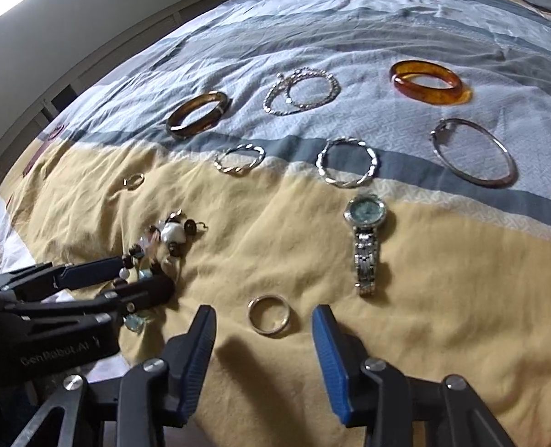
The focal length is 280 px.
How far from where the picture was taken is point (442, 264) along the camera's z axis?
0.121 metres

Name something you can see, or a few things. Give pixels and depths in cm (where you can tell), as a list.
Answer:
- silver ring [269,313]
- chain bracelet [301,91]
- amber bangle [430,82]
- thin silver bangle [476,151]
- silver watch [365,242]: 14.1 cm

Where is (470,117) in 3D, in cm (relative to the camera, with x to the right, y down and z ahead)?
(16.1, -9.0, 17.9)

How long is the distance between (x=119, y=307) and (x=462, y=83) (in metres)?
0.334

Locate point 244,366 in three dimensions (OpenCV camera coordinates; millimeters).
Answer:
(-13, 61, 108)

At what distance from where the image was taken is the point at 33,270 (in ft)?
0.492

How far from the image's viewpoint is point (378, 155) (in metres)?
0.175

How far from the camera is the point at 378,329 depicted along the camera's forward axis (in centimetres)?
10.9

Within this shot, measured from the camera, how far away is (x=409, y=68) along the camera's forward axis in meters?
0.230

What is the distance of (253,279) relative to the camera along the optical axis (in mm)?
142

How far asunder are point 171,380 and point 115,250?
0.160 metres

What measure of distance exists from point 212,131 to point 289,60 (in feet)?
0.464

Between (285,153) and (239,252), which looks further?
(285,153)

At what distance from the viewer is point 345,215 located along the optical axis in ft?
0.506

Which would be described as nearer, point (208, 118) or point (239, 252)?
point (239, 252)

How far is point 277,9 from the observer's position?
553 mm

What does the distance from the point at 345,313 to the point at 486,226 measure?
96 millimetres

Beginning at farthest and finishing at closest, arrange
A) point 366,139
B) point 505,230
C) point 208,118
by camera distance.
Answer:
point 208,118
point 366,139
point 505,230
